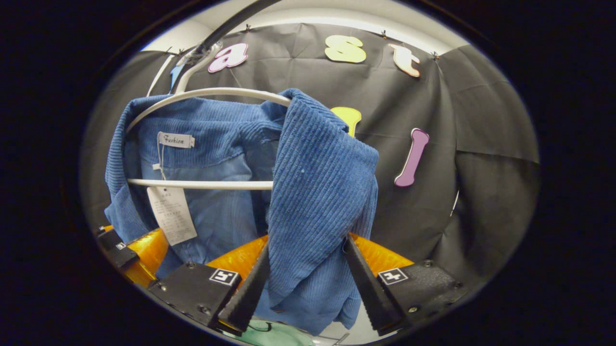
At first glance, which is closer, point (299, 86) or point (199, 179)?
point (199, 179)

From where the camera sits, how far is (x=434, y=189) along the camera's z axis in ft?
1.930

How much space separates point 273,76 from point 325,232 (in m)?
0.626

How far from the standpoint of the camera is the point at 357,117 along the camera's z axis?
49.4 cm

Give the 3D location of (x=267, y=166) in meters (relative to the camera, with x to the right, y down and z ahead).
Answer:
(-0.039, -0.010, 0.141)

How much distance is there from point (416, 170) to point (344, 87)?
50.3cm

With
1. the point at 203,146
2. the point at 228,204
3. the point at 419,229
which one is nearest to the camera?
the point at 203,146

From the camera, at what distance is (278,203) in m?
0.100

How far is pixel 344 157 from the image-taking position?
100 mm

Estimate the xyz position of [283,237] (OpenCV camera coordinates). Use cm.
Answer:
(-1.9, 5.0, 10.3)

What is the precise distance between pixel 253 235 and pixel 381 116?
59.5 centimetres

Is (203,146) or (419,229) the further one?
(419,229)

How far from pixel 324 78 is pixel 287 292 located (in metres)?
0.668

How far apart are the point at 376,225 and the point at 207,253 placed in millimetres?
675

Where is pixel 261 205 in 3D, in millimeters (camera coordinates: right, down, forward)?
(-51, 35, 158)

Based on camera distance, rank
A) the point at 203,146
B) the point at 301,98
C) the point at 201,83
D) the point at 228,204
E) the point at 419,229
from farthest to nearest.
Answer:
the point at 419,229 → the point at 201,83 → the point at 228,204 → the point at 203,146 → the point at 301,98

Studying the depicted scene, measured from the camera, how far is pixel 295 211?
10.1 cm

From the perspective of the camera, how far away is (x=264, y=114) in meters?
0.128

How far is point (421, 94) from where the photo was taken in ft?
1.601

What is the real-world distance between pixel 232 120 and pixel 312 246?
0.472 ft

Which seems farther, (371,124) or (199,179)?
(371,124)

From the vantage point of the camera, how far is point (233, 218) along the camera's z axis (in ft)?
0.481

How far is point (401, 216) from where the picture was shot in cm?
62.9
